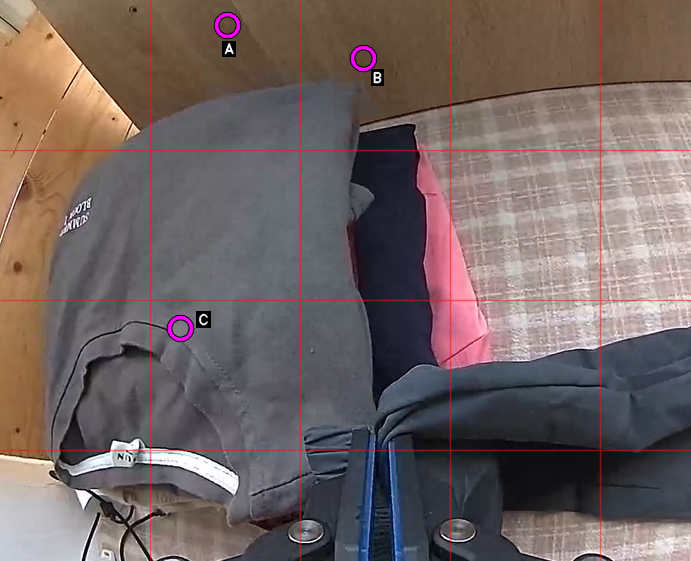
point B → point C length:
0.280 metres.
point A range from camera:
0.335 metres.
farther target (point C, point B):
Point B.
